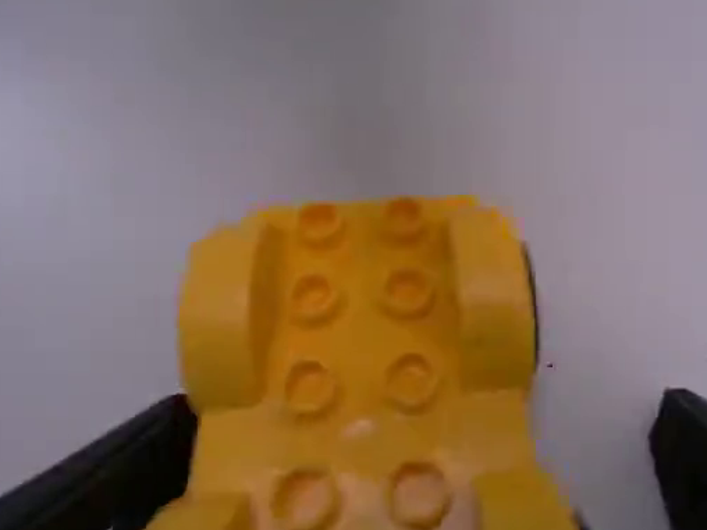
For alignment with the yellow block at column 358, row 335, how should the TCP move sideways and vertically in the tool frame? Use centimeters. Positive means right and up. (-1.1, 2.1)
